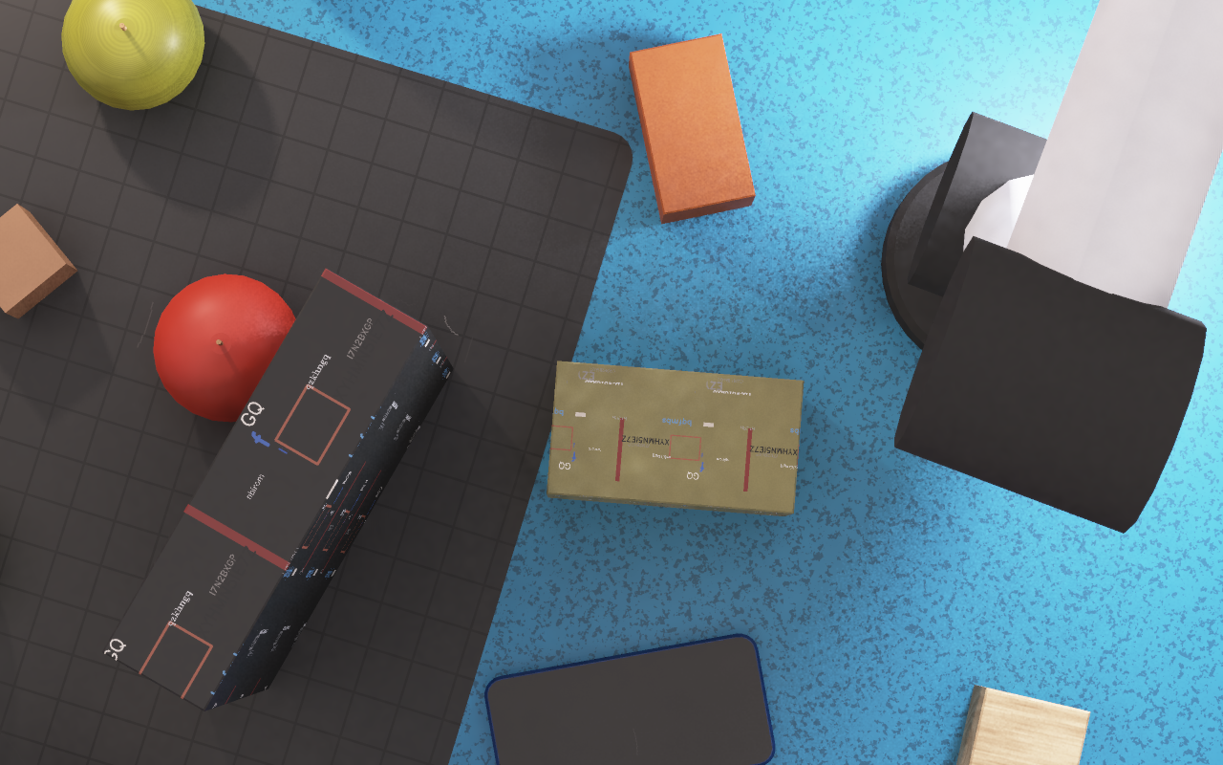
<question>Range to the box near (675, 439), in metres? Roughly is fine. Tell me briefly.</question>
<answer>Estimated at 1.7m.</answer>
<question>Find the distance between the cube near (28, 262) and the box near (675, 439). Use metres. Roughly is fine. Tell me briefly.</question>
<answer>The distance is about 0.3m.</answer>
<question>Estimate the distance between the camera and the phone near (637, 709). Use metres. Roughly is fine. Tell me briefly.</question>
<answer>1.8m, roughly.</answer>
